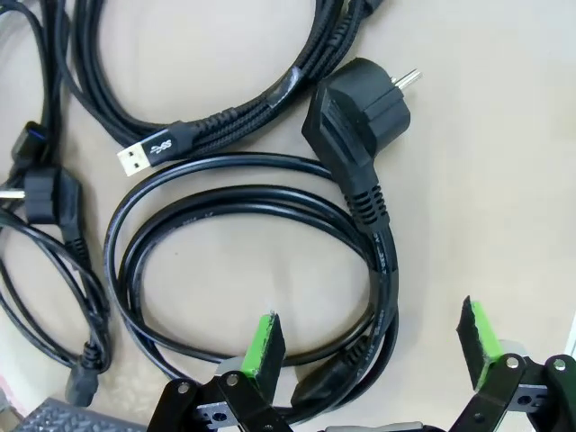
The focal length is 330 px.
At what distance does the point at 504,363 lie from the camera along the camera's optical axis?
0.078 meters

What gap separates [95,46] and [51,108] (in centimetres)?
4.6

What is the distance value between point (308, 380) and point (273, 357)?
7.0 cm

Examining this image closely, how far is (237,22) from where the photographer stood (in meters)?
0.141

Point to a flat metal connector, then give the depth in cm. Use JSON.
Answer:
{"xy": [145, 159], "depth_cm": 13.9}

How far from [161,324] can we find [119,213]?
0.083 m

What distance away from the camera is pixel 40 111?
6.56 inches

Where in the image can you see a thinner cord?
[54,202]

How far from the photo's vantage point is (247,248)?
6.77 inches

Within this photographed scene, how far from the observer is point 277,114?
141mm

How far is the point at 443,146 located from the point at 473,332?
0.291 feet

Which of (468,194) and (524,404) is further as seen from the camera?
(468,194)

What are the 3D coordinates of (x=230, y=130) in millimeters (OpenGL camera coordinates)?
(-26, 42, -143)

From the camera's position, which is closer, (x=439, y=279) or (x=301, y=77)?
(x=301, y=77)

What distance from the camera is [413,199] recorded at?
0.154 meters

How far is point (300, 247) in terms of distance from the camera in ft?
0.551

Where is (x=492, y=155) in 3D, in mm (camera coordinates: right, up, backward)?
(104, 34, -142)

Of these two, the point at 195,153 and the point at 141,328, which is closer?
the point at 195,153

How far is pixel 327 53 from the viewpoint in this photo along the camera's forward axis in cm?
13.1
